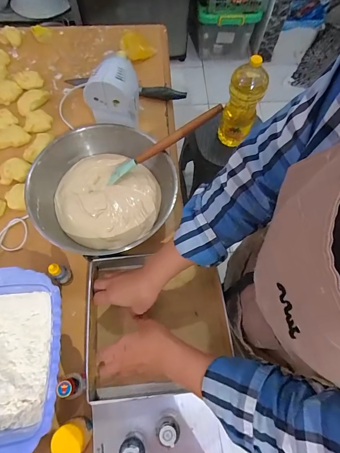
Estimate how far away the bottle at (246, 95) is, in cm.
89.4
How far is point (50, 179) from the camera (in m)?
0.517
